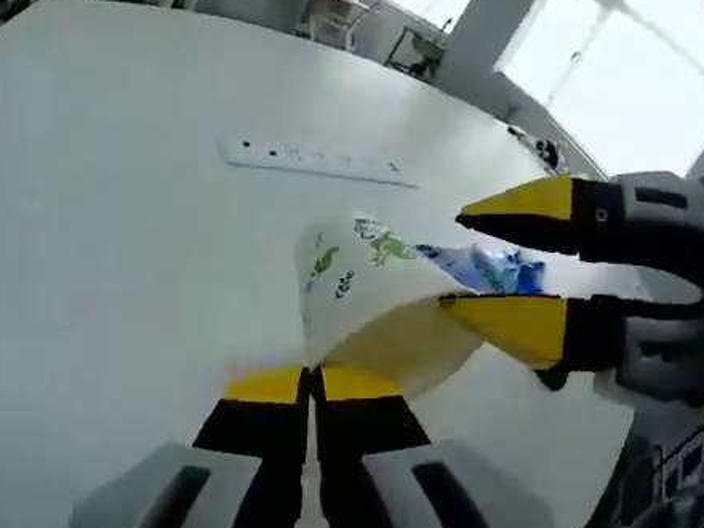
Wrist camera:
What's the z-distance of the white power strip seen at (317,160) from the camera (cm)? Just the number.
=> 40.8
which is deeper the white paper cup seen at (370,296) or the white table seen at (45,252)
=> white table
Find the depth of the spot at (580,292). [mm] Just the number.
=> 616
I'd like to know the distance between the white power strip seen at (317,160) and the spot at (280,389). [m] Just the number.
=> 0.360
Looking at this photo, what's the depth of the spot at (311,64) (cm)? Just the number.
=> 64.2
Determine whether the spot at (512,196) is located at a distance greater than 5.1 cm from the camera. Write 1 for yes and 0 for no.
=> 1
